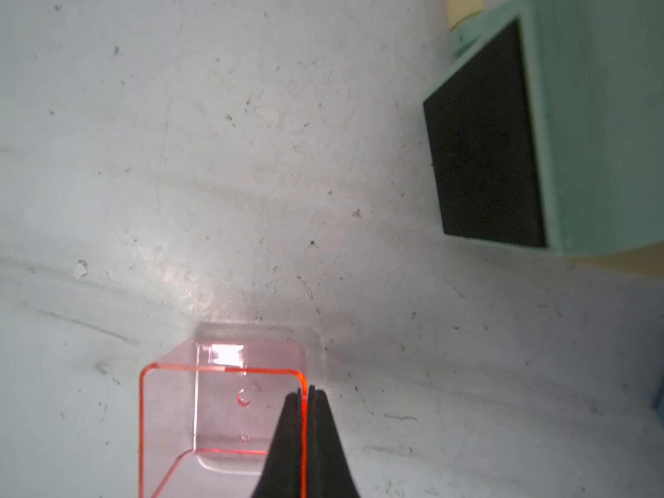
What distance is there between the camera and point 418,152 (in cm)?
10.6

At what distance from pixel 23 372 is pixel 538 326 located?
8.21 inches

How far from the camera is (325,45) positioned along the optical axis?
98 mm

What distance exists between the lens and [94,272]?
99 millimetres

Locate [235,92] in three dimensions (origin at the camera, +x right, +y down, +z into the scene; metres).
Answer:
(-0.035, -0.052, 0.097)

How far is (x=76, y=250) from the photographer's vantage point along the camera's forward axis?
0.319ft

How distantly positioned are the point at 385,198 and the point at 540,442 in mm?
118

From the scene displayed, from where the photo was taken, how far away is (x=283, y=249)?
0.11 m

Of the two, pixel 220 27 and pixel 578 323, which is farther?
pixel 578 323

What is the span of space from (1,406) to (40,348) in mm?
30

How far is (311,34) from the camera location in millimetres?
97

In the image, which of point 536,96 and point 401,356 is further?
point 401,356

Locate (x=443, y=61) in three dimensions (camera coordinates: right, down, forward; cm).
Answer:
(3.9, -6.2, 10.3)

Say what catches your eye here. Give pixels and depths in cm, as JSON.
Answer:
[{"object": "pink tray", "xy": [220, 413], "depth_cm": 11.2}]

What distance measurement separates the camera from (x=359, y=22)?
0.10 meters

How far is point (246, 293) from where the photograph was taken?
10.7 centimetres

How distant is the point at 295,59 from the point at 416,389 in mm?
127

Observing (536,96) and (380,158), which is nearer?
(536,96)
